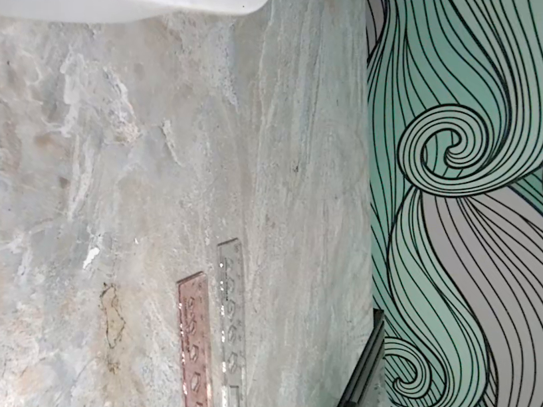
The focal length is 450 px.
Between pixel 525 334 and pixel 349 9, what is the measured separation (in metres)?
0.484

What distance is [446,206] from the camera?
2.415ft

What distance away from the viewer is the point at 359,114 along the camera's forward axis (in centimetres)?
62.2

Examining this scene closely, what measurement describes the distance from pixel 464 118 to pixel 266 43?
1.384 feet

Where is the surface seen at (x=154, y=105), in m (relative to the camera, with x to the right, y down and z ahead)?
(-0.059, -0.047, 0.223)

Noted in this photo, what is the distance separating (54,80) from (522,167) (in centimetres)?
65.7

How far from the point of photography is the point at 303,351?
43.9 cm

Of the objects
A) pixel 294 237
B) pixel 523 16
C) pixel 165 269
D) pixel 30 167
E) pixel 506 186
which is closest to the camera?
pixel 30 167

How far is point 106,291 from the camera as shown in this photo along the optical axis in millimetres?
187

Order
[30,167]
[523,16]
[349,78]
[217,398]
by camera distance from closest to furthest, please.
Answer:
[30,167], [217,398], [349,78], [523,16]

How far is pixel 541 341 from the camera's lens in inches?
29.27

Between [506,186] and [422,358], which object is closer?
[506,186]

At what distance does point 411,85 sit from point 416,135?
0.208 feet

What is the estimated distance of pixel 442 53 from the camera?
27.28 inches

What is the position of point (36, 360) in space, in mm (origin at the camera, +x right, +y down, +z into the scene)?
(-87, 56, 149)

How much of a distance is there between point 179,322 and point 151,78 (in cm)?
12.3

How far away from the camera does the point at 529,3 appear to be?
655 mm

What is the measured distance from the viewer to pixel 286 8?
1.281 ft

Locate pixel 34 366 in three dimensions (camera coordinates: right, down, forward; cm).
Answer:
(-8.7, 5.8, 14.8)

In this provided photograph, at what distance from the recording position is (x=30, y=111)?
0.488 ft

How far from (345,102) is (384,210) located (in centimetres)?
24.5

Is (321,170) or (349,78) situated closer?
(321,170)

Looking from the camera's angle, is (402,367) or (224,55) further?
(402,367)
